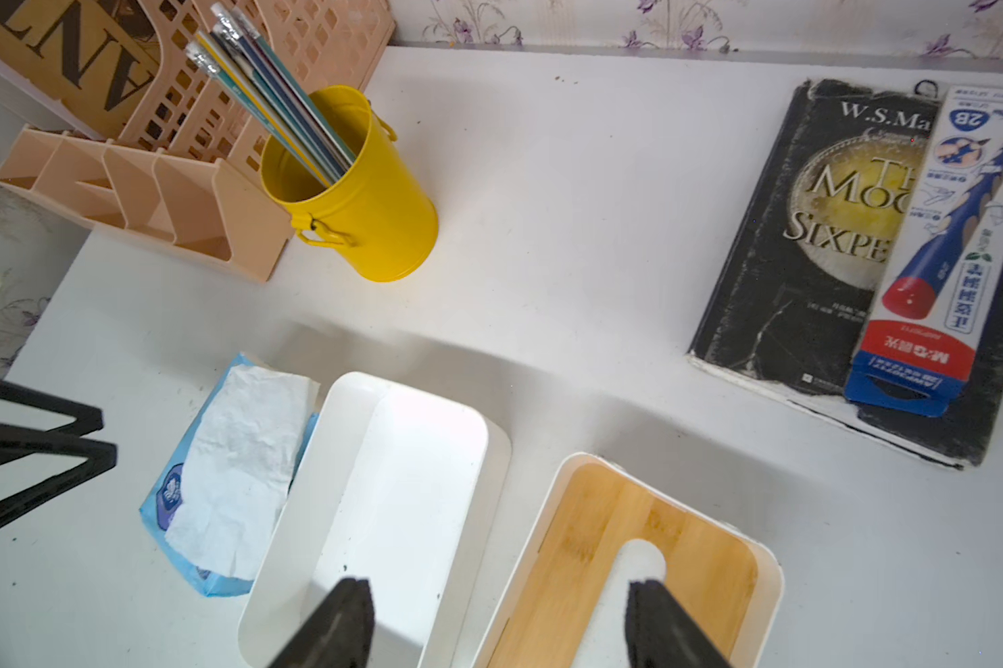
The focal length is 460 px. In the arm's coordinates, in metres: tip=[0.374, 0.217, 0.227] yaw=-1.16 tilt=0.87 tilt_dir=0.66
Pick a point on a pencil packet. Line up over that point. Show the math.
Pencil packet: at (939, 250)
Going straight down, the gripper lands at: (588, 556)
Error right in the image ~ 0.213 m
Error up in the image ~ 0.155 m
Image right, in the arm's axes = (cos(yaw), sin(yaw)) = (cos(-1.16), sin(-1.16)) = (0.399, -0.917)
Image up, in the arm's axes = (-sin(yaw), cos(yaw)) = (0.917, 0.399)
Move = error right * image right + error up * image up = 0.213 * (0.399, -0.917) + 0.155 * (0.917, 0.399) = (0.227, -0.133) m
Goal = tip + move = (0.374, 0.217) + (0.227, -0.133) = (0.601, 0.084) m
Distance to move = sqrt(0.227**2 + (-0.133)**2) = 0.263 m
Lined up before the move (within 0.02 m)? 0.263 >= 0.02, so no
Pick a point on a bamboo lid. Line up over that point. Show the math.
Bamboo lid: at (608, 575)
Going straight down, the gripper lands at: (588, 556)
Error right in the image ~ 0.012 m
Error up in the image ~ -0.010 m
Image right, in the arm's axes = (cos(yaw), sin(yaw)) = (cos(-1.16), sin(-1.16)) = (0.399, -0.917)
Image up, in the arm's axes = (-sin(yaw), cos(yaw)) = (0.917, 0.399)
Move = error right * image right + error up * image up = 0.012 * (0.399, -0.917) + (-0.010) * (0.917, 0.399) = (-0.004, -0.015) m
Goal = tip + move = (0.374, 0.217) + (-0.004, -0.015) = (0.370, 0.202) m
Distance to move = sqrt((-0.004)**2 + (-0.015)**2) = 0.016 m
Lined up before the move (within 0.02 m)? 0.016 < 0.02, so yes
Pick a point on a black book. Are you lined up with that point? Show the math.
Black book: at (875, 257)
Going straight down, the gripper lands at: (588, 556)
Error right in the image ~ 0.191 m
Error up in the image ~ 0.165 m
Image right, in the arm's axes = (cos(yaw), sin(yaw)) = (cos(-1.16), sin(-1.16)) = (0.399, -0.917)
Image up, in the arm's axes = (-sin(yaw), cos(yaw)) = (0.917, 0.399)
Move = error right * image right + error up * image up = 0.191 * (0.399, -0.917) + 0.165 * (0.917, 0.399) = (0.228, -0.109) m
Goal = tip + move = (0.374, 0.217) + (0.228, -0.109) = (0.602, 0.108) m
Distance to move = sqrt(0.228**2 + (-0.109)**2) = 0.253 m
Lined up (within 0.02 m)? 0.253 >= 0.02, so no
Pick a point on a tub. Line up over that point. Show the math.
Tub: at (392, 504)
Going straight down, the gripper lands at: (588, 556)
Error right in the image ~ -0.145 m
Error up in the image ~ 0.031 m
Image right, in the arm's axes = (cos(yaw), sin(yaw)) = (cos(-1.16), sin(-1.16)) = (0.399, -0.917)
Image up, in the arm's axes = (-sin(yaw), cos(yaw)) = (0.917, 0.399)
Move = error right * image right + error up * image up = -0.145 * (0.399, -0.917) + 0.031 * (0.917, 0.399) = (-0.029, 0.145) m
Goal = tip + move = (0.374, 0.217) + (-0.029, 0.145) = (0.345, 0.362) m
Distance to move = sqrt((-0.029)**2 + 0.145**2) = 0.148 m
Lined up before the move (within 0.02 m)? 0.148 >= 0.02, so no
